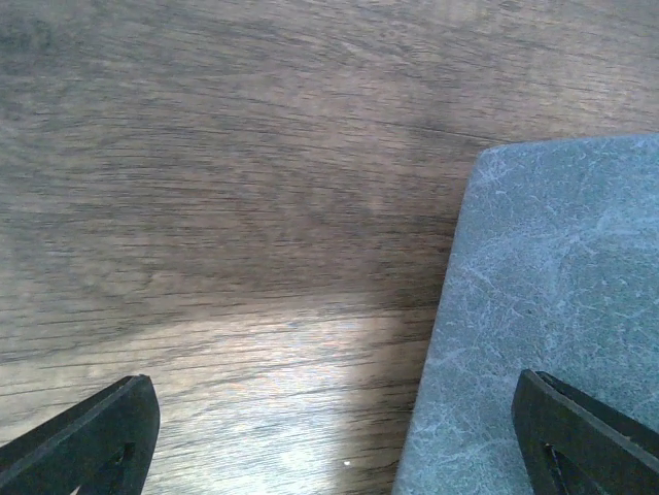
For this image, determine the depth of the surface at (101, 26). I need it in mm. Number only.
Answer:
124
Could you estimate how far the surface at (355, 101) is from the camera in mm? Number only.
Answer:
142
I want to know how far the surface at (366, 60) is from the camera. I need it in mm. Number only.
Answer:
143
